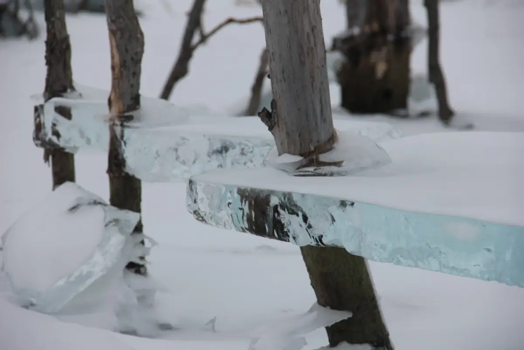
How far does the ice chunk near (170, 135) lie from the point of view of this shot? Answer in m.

2.25 m

